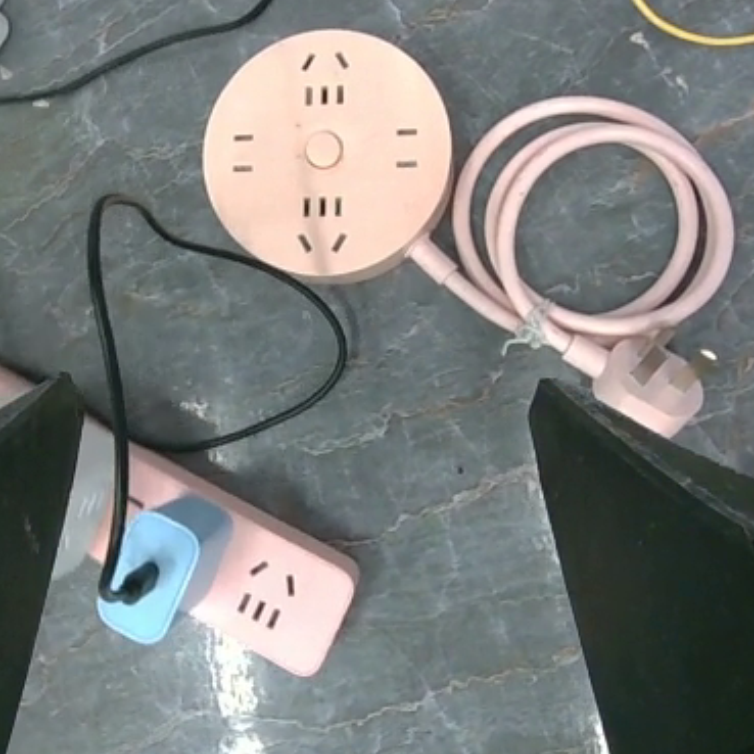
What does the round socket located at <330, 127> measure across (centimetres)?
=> 9.9 cm.
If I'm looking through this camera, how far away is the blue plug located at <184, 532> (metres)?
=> 0.277 m.
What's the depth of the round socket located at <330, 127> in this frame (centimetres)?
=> 31.7 cm.
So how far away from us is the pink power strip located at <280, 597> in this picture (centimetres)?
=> 30.3 cm.
